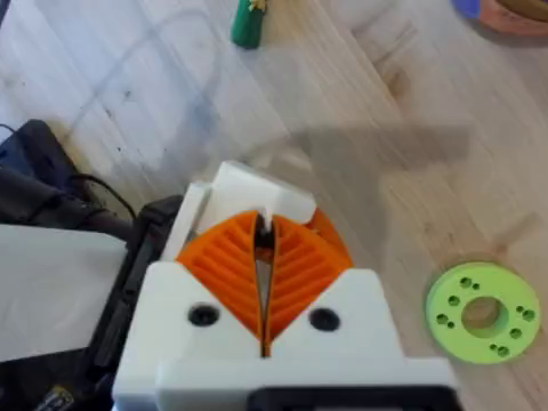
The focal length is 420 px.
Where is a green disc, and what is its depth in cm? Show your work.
Pixel: (491, 344)
Opposite edges: (443, 274), (522, 352)
Apparent span = √((522 - 443)² + (352 - 274)²) = 111 px
Physical span ≈ 9.1 cm
Distance from the camera = focal length · physical span / apparent span = 420 · 9.1 / 111 = 34.4 cm
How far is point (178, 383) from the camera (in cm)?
9.4
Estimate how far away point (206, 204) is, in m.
0.20
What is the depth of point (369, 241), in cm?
37.9
